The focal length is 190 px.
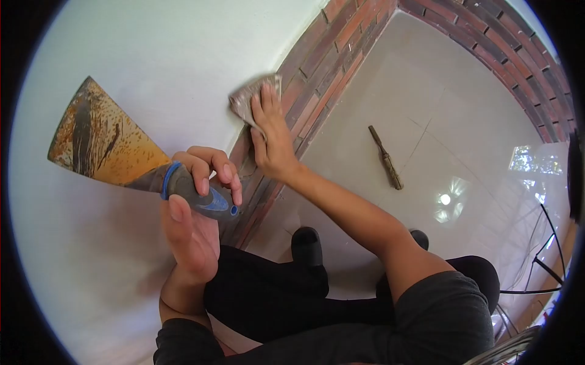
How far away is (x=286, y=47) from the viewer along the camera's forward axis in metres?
0.26

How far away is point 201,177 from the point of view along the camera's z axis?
0.445ft

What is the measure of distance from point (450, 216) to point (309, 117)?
159.8cm

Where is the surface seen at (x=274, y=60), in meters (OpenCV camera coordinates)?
(-0.035, -0.186, 0.260)

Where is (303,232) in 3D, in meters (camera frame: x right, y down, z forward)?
(0.029, 0.205, 0.656)

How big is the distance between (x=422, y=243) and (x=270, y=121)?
23.58 inches

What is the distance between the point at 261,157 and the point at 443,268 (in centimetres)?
34.8

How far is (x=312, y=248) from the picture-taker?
0.63 m

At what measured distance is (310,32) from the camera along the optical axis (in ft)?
0.84

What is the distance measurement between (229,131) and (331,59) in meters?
0.30

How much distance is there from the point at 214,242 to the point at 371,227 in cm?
25.7

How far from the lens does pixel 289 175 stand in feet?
1.16

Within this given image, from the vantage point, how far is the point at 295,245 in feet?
2.20

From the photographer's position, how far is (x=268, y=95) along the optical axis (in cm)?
27.9

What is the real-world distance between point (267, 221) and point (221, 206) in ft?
2.57

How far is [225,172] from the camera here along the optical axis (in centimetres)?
14.9

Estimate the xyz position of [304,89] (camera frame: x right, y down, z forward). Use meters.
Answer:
(0.021, -0.193, 0.386)

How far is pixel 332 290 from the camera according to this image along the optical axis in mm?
628
